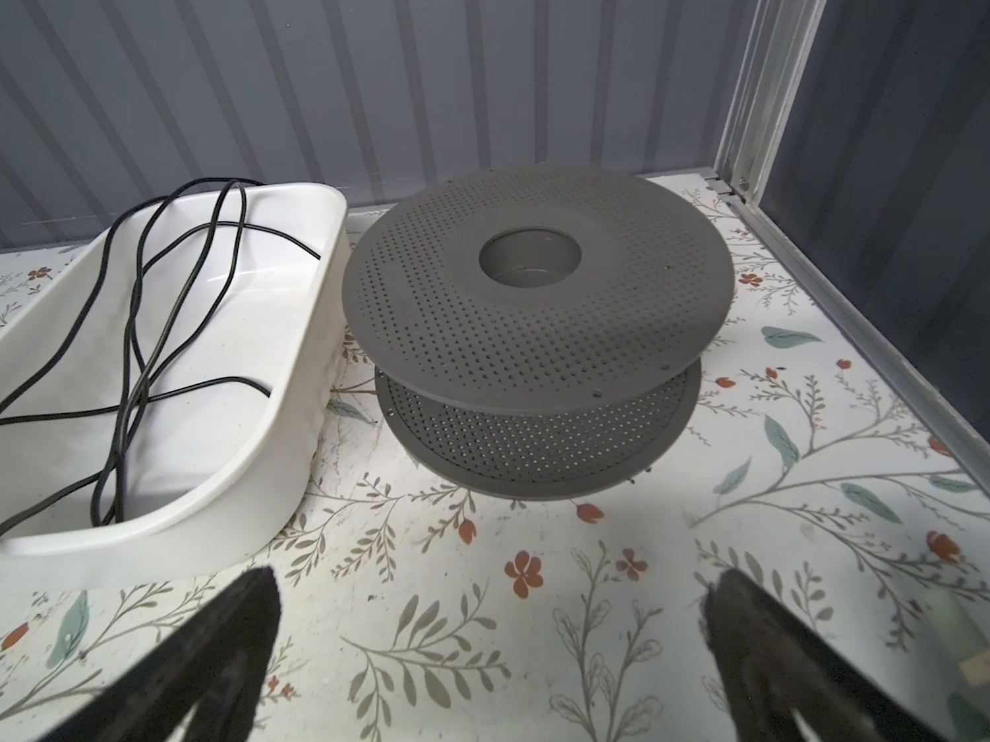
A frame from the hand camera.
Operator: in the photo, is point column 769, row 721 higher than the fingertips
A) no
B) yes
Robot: A
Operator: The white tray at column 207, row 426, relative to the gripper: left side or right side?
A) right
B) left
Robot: B
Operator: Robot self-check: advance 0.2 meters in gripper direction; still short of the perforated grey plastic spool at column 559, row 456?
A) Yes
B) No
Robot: B
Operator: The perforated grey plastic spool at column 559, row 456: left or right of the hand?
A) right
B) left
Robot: A
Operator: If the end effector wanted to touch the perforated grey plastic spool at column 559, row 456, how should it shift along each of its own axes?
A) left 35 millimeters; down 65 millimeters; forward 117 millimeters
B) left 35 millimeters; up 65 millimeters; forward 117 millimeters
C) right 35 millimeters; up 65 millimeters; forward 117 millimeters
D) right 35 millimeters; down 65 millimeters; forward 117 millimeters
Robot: D
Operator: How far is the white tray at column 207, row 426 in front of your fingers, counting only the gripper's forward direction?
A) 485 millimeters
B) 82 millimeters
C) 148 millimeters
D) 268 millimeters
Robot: C
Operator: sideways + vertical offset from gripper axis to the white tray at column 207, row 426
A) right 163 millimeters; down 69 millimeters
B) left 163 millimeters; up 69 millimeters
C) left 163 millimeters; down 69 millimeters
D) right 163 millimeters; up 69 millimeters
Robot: C
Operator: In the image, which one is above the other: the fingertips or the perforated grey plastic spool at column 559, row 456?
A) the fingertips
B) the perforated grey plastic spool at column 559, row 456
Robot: B
